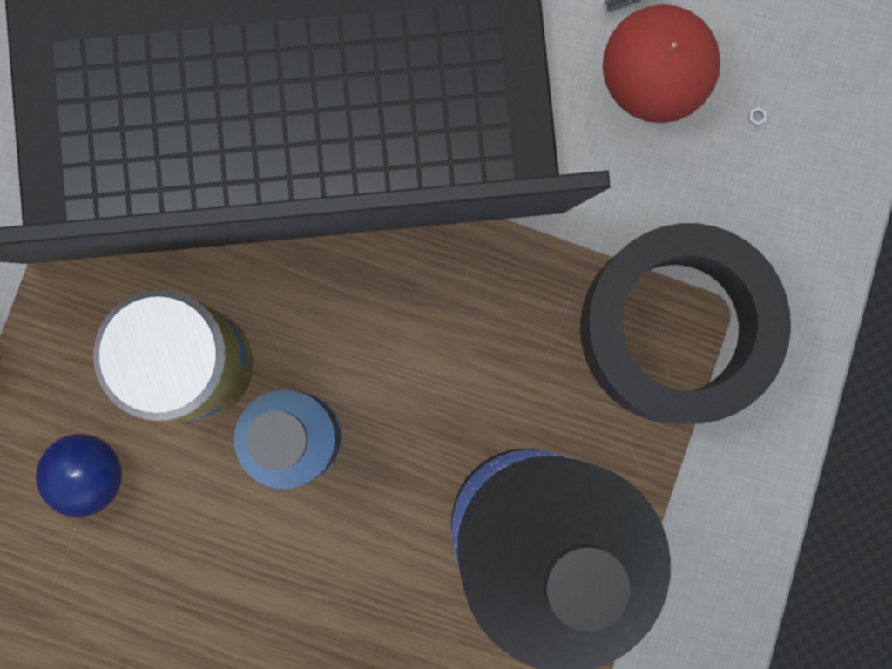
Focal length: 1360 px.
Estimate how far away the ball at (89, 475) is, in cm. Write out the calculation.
True size ≈ 4.6 cm
Endpoints: (36, 475), (121, 475)
Size in the image = 121 − 36 = 85 px
Distance from the camera = focal length × true size / size in the image = 1360 × 4.6 / 85 = 73.6 cm
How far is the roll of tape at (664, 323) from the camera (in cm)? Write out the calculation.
True size ≈ 11.7 cm
Endpoints: (580, 323), (790, 323)
Size in the image = 790 − 580 = 210 px
Distance from the camera = focal length × true size / size in the image = 1360 × 11.7 / 210 = 75.8 cm
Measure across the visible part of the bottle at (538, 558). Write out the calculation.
True size ≈ 8.8 cm
Endpoints: (456, 558), (670, 558)
Size in the image = 670 − 456 = 214 px
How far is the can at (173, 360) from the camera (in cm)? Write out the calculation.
True size ≈ 6.5 cm
Endpoints: (173, 291), (173, 420)
Size in the image = 420 − 291 = 129 px
Distance from the camera = focal length × true size / size in the image = 1360 × 6.5 / 129 = 68.5 cm
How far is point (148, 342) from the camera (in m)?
0.681
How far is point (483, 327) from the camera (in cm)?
80.6
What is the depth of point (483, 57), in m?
0.803
